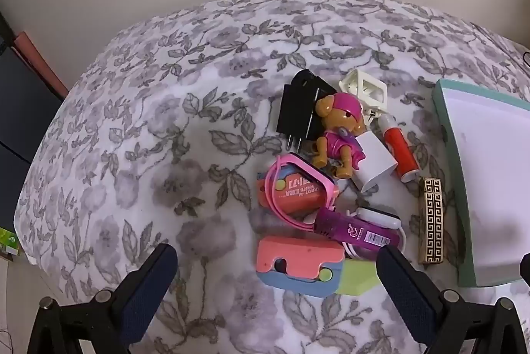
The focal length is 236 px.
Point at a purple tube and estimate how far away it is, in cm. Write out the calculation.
Pixel: (353, 229)
Edges: (353, 245), (361, 219)
Span in the image = sqrt((361 - 353)**2 + (245 - 219)**2) = 27 px
True span ~ 2.1 cm
Distance = focal length * true span / span in the image = 236 * 2.1 / 27 = 18.4 cm
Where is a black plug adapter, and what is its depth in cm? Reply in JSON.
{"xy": [298, 105], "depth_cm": 21.6}
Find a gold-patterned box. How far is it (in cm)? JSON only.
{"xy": [432, 221], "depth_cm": 17.1}
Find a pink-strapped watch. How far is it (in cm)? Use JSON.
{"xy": [295, 191], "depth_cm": 19.9}
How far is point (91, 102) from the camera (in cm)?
38.0
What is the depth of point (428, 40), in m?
0.282
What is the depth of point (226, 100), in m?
0.286
